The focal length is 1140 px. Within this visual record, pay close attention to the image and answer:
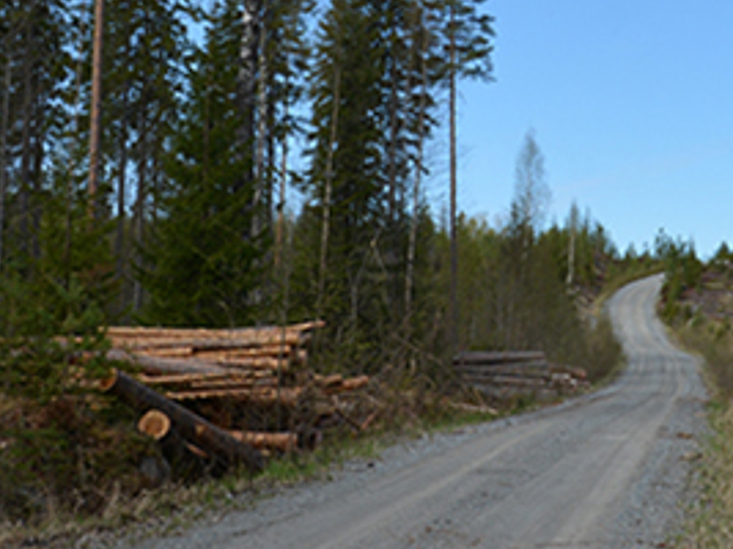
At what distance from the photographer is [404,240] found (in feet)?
117

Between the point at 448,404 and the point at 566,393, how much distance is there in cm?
848

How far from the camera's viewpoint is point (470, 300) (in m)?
42.7

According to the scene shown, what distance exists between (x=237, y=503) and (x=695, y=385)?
80.9ft

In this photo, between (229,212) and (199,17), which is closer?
(229,212)

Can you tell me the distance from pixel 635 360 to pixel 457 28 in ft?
52.2

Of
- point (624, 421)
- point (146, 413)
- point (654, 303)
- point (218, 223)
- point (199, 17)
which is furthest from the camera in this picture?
point (654, 303)

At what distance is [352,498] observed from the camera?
12493 millimetres

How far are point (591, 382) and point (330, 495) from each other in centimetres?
2550

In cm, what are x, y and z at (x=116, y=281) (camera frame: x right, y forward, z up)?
(-279, 1409, -5)

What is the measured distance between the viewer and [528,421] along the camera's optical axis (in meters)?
22.8

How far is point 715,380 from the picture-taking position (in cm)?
3423

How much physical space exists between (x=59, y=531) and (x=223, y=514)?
1554 millimetres

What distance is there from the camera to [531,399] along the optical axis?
30.4 metres

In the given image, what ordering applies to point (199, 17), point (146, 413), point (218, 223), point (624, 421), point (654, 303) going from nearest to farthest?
point (146, 413) → point (218, 223) → point (624, 421) → point (199, 17) → point (654, 303)

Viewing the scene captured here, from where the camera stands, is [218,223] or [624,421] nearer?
[218,223]

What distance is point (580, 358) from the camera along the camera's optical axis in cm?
3985

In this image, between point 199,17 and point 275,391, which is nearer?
point 275,391

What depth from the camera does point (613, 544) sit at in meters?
10.0

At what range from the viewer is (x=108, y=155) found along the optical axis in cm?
3967

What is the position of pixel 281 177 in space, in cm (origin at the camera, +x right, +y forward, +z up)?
(-244, 3601, 303)

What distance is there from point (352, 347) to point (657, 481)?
29.5 ft

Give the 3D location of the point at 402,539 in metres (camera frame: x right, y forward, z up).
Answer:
(0.36, 10.12, -2.26)
